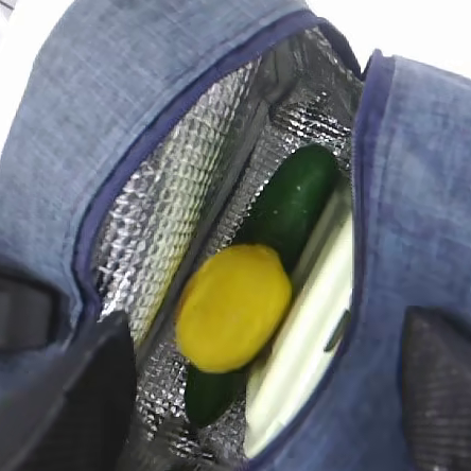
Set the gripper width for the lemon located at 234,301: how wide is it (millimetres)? 44 millimetres.
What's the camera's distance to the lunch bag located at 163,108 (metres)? 0.125 metres.
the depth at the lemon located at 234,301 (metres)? 0.228 metres.
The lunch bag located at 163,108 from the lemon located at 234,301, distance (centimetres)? 12.0 centimetres.
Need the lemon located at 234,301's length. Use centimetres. 6.3 centimetres.
